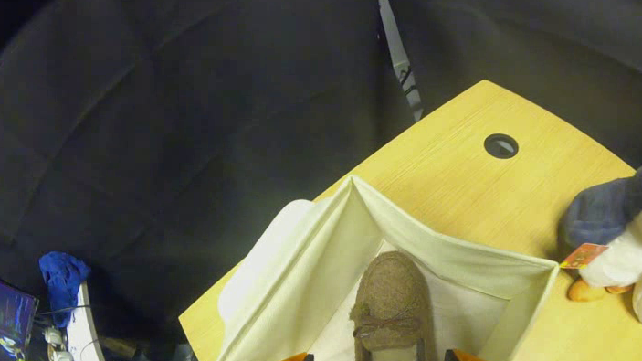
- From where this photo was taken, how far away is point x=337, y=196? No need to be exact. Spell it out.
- two hundred sixty-three millimetres
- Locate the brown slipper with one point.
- x=394, y=338
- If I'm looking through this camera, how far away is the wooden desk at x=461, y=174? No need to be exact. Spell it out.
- four hundred fourteen millimetres
